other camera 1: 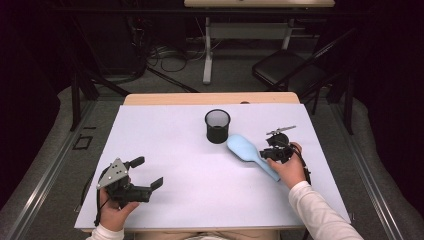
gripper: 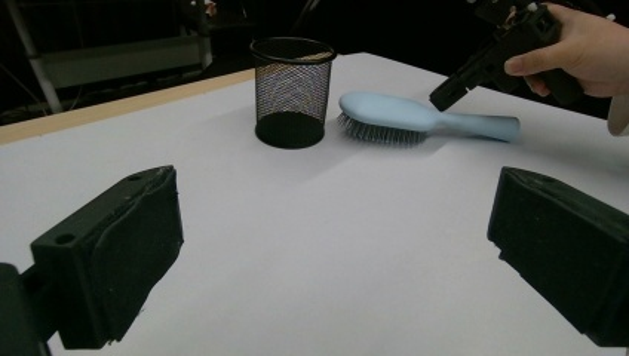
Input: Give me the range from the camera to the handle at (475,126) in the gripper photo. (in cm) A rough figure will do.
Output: It's about 40 centimeters away.
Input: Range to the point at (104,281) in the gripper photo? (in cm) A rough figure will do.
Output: Looks like 6 centimeters.
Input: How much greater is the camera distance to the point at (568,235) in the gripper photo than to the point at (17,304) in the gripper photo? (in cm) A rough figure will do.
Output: by 2 centimeters
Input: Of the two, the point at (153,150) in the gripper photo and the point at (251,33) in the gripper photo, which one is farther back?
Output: Looks like the point at (251,33) in the gripper photo.
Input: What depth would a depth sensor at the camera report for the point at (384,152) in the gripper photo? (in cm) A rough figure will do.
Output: 37 centimeters or so.
